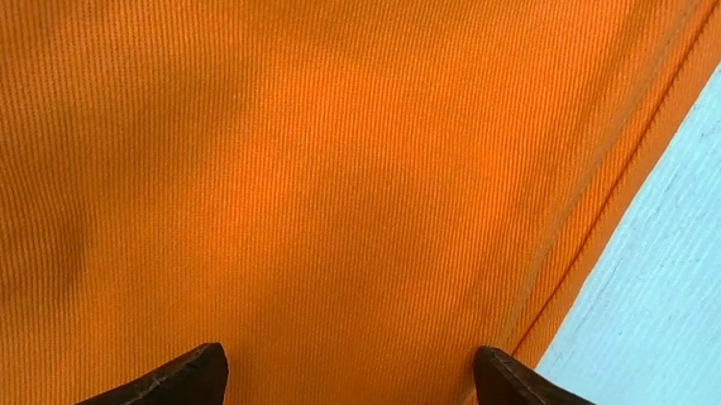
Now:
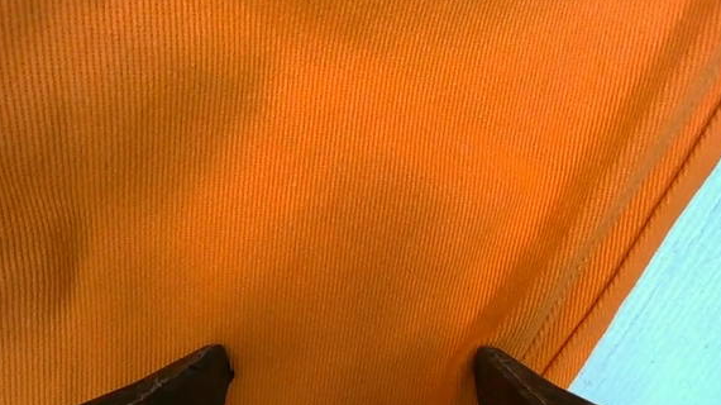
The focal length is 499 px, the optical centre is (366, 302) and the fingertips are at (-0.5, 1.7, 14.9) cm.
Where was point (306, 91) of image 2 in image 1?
[286, 90]
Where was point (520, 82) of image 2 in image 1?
[482, 77]
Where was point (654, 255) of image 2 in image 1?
[614, 232]
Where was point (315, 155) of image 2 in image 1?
[296, 146]
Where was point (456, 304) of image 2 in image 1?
[436, 287]
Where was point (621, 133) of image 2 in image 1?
[580, 118]
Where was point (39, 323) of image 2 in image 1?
[50, 308]
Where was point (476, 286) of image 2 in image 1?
[455, 269]
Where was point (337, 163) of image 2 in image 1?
[316, 154]
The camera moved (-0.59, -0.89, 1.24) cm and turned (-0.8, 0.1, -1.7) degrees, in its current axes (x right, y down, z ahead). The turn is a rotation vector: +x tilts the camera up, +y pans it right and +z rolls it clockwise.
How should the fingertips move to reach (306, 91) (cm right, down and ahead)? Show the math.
Match in image 1: (286, 90)
Lens distortion: small
Without the rotation = (286, 90) rotated by (0.8, -0.1, 1.7) degrees = (291, 79)
Shift in x = 291 - 306 = -15 px
Pixels from centre = 291 - 366 = -75 px
Depth = (focal length * move right - pixels from centre * move ahead) / shift = (499 * (-0.59) - (-75) * 1.24) / (-15) = (-294.41 - (-93)) / (-15) = -201.41 / (-15) = 13.4 cm
Right of the camera = (x - centre x) * depth / focal length = (306 - 366) * 13.4 / 499 = -1.6 cm
Down from the camera = (y - centre y) * depth / focal length = (91 - 302) * 13.4 / 499 = -5.7 cm
From the fingertips = (right, down, depth) - fingertips = (-1.6, -5.7, 13.4) - (-0.5, 1.7, 14.9) = (-1.1, -7.4, -1.5) cm
If I closed now, would that point be between the fingertips? no
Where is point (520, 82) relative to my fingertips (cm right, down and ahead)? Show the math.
Match in image 1: (482, 77)
Lens distortion: small
Without the rotation = (482, 77) rotated by (0.8, -0.1, 1.7) degrees = (489, 72)
Shift in x = 489 - 520 = -31 px
Pixels from centre = 489 - 366 = 123 px
Depth = (focal length * move right - pixels from centre * move ahead) / shift = (499 * (-0.59) - 123 * 1.24) / (-31) = (-294.41 - 152.52) / (-31) = -446.93 / (-31) = 14.4 cm
Right of the camera = (x - centre x) * depth / focal length = (520 - 366) * 14.4 / 499 = 4.4 cm
Down from the camera = (y - centre y) * depth / focal length = (82 - 302) * 14.4 / 499 = -6.3 cm
From the fingertips = (right, down, depth) - fingertips = (4.4, -6.3, 14.4) - (-0.5, 1.7, 14.9) = (4.9, -8.0, -0.5) cm
If I closed now, would that point be between the fingertips? no
